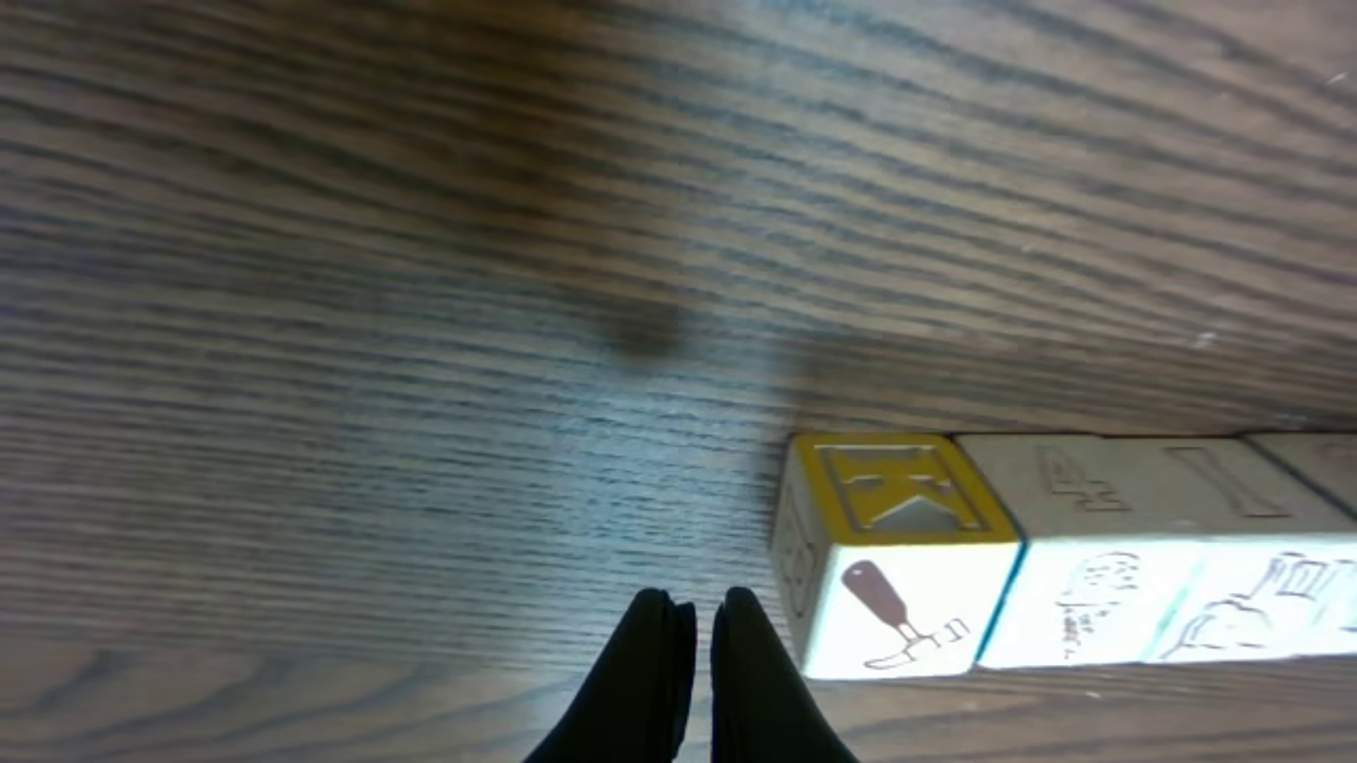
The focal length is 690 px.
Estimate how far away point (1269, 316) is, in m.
0.122
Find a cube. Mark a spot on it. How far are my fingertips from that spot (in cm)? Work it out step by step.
Where the fingertips would meet: pixel (674, 627), depth: about 9.5 cm
Cube: pixel (897, 543), depth: about 10.3 cm
Ahead = object depth - fingertip depth = 10.3 - 9.5 = 0.8 cm
Right of the fingertips: about 3.3 cm
Down from the fingertips: about -1.0 cm
Total distance = sqrt(ahead^2 + right^2 + down^2) = sqrt(0.8^2 + 3.3^2 + (-1.0)^2) = 3.5 cm
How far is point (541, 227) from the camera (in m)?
0.103
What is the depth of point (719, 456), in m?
0.127
